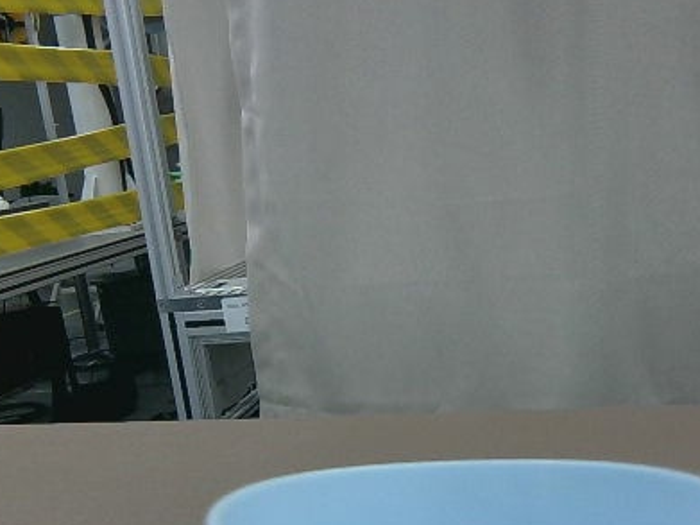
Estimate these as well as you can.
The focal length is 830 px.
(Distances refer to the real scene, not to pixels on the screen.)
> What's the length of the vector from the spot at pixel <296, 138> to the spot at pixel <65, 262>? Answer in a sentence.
The distance from the spot at pixel <296, 138> to the spot at pixel <65, 262> is 41.9 inches.
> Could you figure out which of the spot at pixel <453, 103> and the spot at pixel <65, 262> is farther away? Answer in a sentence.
Between the spot at pixel <453, 103> and the spot at pixel <65, 262>, the object deeper in the scene is the spot at pixel <65, 262>.
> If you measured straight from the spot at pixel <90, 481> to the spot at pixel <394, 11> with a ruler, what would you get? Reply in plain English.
Straight-line distance, the spot at pixel <90, 481> to the spot at pixel <394, 11>: 29.0 inches.
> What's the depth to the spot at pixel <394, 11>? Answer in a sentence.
The spot at pixel <394, 11> appears at a camera distance of 40.7 inches.
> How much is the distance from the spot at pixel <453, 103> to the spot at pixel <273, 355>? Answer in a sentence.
In the real scene, the spot at pixel <453, 103> and the spot at pixel <273, 355> are separated by 16.3 inches, point to point.
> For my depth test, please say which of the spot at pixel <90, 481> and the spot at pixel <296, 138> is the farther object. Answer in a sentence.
Comparing how far the spot at pixel <90, 481> and the spot at pixel <296, 138> are from the camera, the farther is the spot at pixel <296, 138>.
